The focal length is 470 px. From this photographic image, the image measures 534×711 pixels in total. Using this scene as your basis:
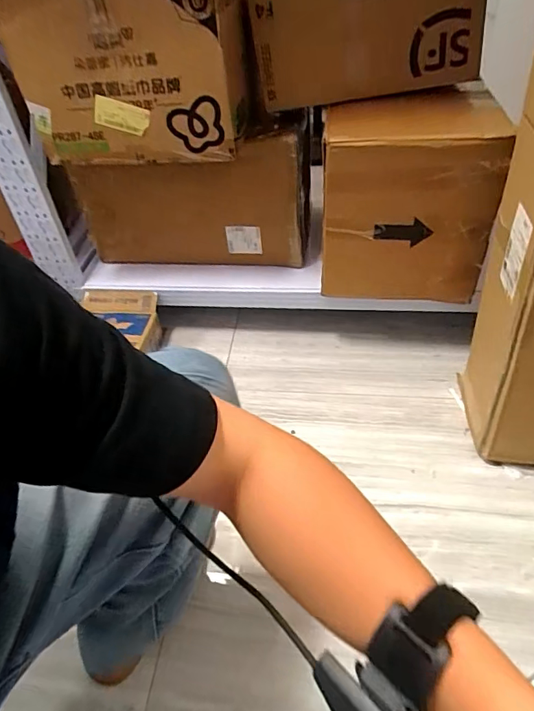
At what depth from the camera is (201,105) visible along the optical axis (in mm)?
762

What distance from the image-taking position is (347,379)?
1.020 metres

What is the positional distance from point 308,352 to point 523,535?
526mm

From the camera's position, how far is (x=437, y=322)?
112.3cm

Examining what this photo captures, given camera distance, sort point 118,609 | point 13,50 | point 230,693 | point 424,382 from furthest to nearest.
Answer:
point 424,382 → point 13,50 → point 230,693 → point 118,609

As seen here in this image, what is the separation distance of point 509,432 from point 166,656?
0.643 m

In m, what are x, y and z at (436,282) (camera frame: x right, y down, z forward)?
(0.335, -0.146, 0.924)

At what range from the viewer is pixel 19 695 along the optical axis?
66.8 centimetres

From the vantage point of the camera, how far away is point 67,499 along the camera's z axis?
16.46 inches

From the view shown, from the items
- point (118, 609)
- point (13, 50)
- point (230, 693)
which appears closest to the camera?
point (118, 609)

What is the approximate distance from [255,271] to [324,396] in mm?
334

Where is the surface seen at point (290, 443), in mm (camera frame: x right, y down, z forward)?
(16, 62, 338)

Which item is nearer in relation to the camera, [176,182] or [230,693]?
[230,693]

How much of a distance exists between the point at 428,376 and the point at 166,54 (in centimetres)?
80.0

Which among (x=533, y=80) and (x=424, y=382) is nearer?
(x=533, y=80)

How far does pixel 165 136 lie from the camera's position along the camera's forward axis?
2.690 ft

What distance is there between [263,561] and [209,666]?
1.569 feet

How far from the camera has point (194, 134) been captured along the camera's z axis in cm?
81.1

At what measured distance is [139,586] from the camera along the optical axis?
581 millimetres

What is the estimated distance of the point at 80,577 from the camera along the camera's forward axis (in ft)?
1.481

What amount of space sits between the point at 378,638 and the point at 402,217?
724 mm

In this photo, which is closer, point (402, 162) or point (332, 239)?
point (402, 162)

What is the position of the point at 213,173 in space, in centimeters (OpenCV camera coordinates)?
(-11.5, -39.4, 97.7)
